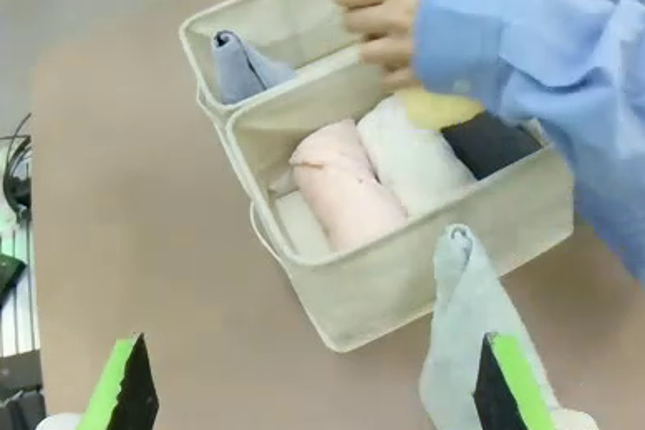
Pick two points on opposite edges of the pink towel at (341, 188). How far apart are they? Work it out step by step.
Physical size ≈ 7.2 cm
Edges: (310, 206), (373, 170)
Size in the image = √((373 − 310)² + (206 − 170)²) = 73 px
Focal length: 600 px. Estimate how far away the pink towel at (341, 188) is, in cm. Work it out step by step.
Depth = focal length × physical size ÷ size in the image = 600 × 7.2 ÷ 73 = 59.2 cm
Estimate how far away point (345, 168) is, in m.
0.589
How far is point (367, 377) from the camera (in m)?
0.528
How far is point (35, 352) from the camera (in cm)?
78.5
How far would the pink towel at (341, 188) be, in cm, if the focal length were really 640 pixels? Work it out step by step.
Depth = focal length × physical size ÷ size in the image = 640 × 7.2 ÷ 73 = 63.1 cm
